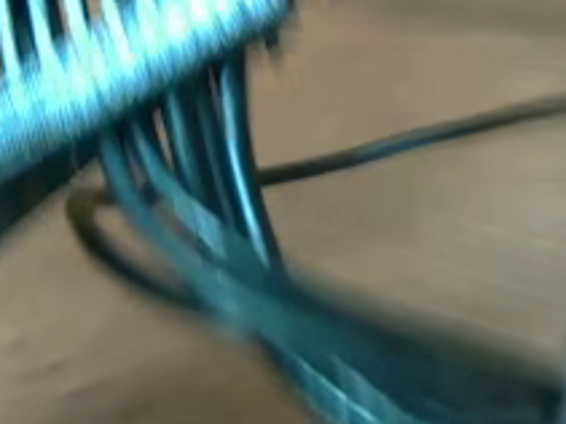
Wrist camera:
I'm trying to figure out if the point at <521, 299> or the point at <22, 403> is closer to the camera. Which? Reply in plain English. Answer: It's the point at <521, 299>.
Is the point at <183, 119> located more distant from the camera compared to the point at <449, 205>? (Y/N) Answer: N
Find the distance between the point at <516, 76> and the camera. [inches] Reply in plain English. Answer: 17.3 in or so.
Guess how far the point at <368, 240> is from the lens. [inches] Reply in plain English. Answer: Estimated at 16.9 in.
